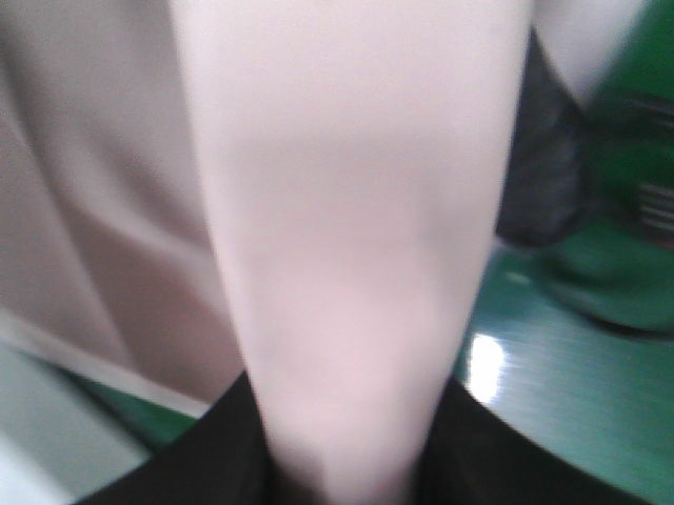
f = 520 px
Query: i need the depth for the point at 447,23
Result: 6.5 cm.
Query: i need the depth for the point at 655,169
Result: 13.7 cm.
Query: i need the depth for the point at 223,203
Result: 7.3 cm.
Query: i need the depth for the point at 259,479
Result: 7.2 cm.
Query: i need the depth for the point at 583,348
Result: 15.9 cm.
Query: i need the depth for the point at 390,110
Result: 6.7 cm.
